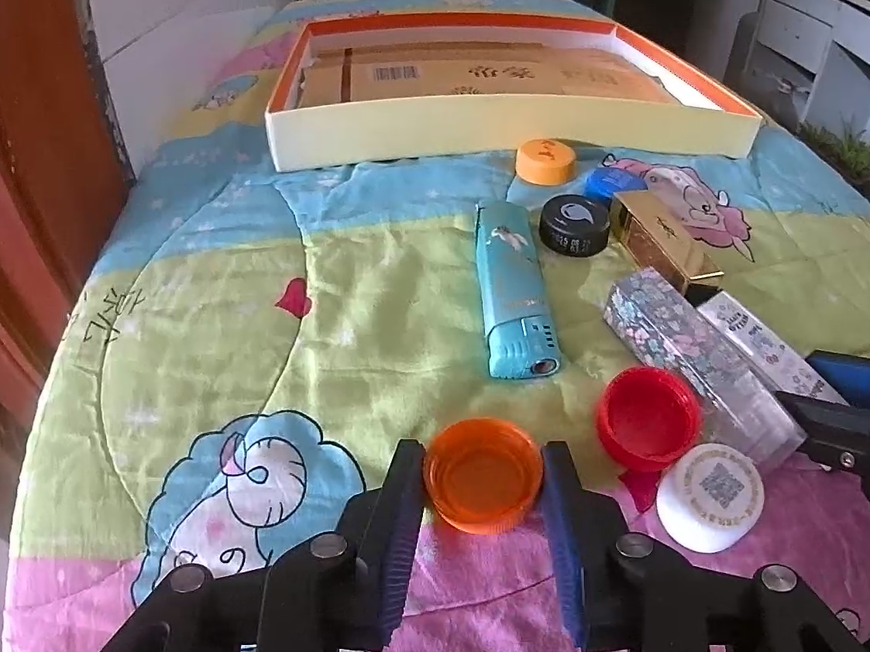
toward the lighter at x=514, y=289, the camera-relative depth direction for the tray at x=510, y=142: closer
Sliding the lighter at x=514, y=289 over to the tray at x=510, y=142 would move it in the image in this vertical direction: up.
